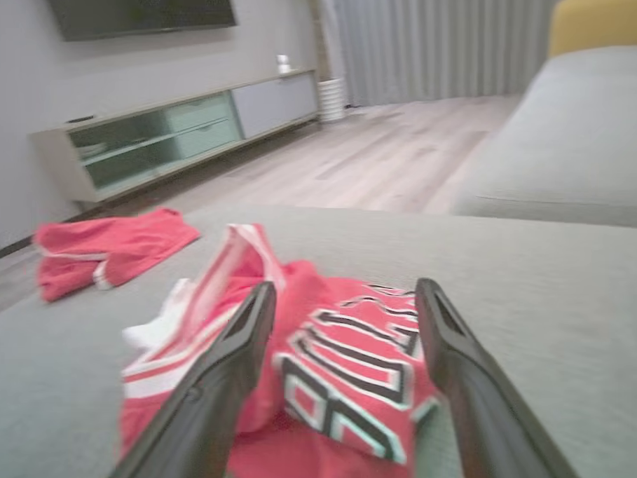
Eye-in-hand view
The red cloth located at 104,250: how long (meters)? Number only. 0.176
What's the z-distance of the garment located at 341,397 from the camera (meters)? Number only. 0.138
